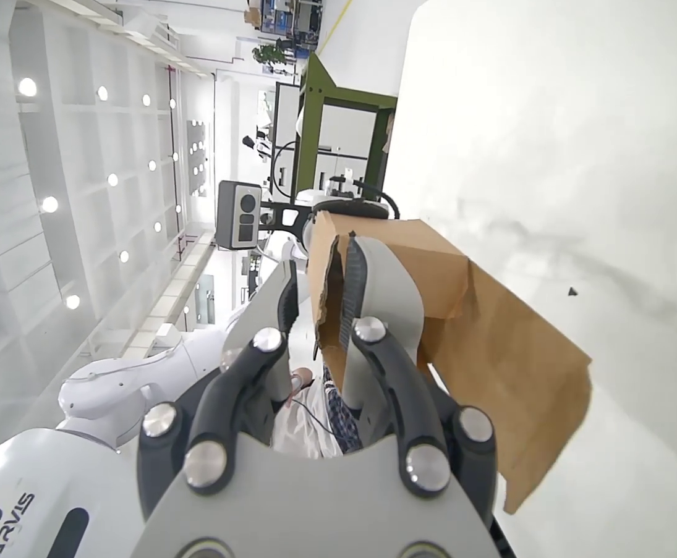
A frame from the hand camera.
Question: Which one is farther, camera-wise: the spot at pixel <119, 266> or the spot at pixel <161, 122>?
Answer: the spot at pixel <161, 122>

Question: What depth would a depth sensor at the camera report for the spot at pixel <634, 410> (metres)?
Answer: 0.191 metres

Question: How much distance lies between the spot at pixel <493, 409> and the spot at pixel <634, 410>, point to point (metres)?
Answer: 0.139 metres

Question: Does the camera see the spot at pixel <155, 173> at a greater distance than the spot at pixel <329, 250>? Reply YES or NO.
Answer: YES

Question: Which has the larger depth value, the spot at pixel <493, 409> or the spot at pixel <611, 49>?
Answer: the spot at pixel <611, 49>

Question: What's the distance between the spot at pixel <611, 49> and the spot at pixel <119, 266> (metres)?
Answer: 5.883 metres

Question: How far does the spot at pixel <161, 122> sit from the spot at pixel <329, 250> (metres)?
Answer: 7.002 metres

